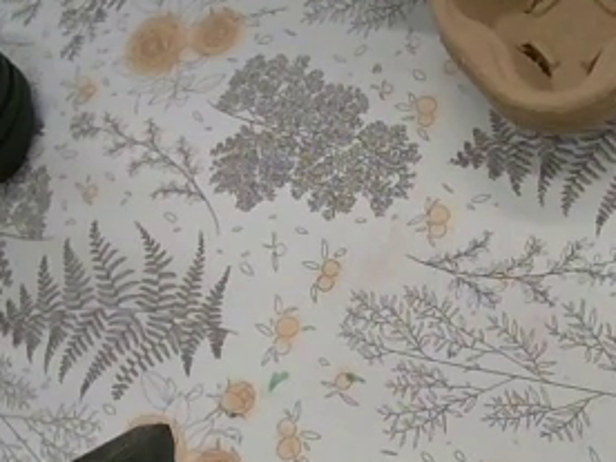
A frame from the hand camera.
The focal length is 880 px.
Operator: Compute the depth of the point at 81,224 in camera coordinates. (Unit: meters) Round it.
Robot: 0.52 m
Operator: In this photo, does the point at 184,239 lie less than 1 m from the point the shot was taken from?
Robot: Yes
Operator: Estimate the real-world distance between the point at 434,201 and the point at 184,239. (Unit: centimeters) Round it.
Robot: 14 cm
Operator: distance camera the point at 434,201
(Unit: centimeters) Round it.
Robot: 43 cm
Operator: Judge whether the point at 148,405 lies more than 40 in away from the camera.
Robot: No
